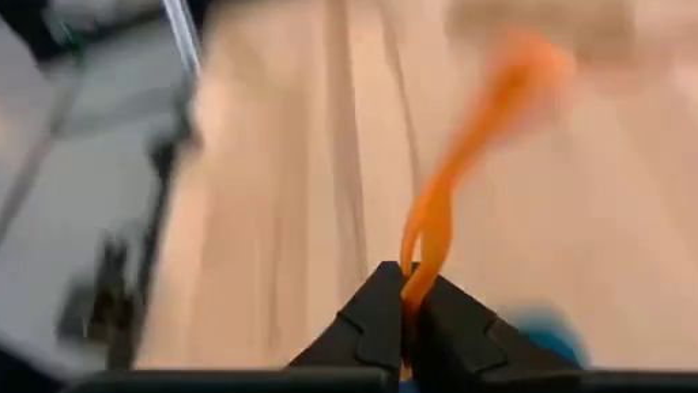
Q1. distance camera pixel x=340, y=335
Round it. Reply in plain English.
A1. From the lens, pixel x=340, y=335 is about 3in away.

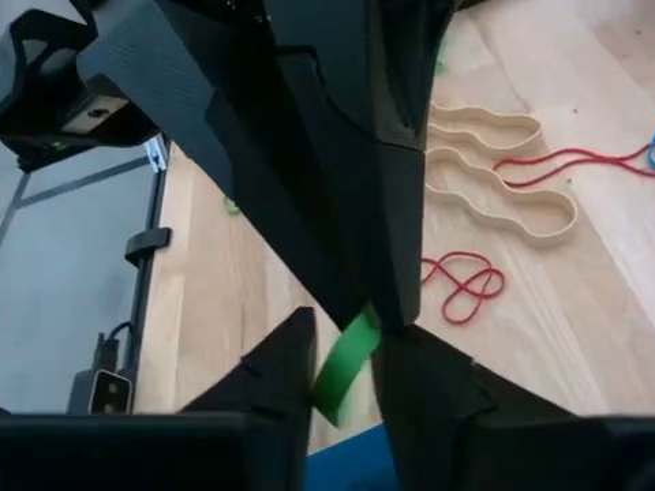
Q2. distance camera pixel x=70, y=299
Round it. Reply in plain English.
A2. From the lens, pixel x=70, y=299 is about 66in away.

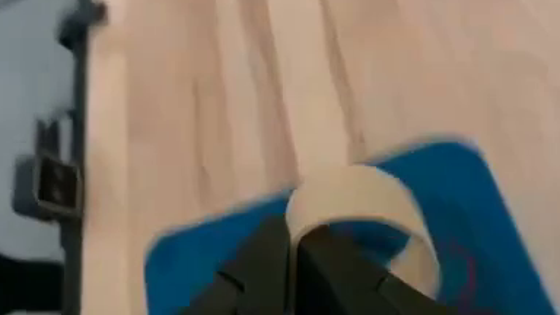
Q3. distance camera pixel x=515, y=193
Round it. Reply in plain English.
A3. From the lens, pixel x=515, y=193 is about 11in away.

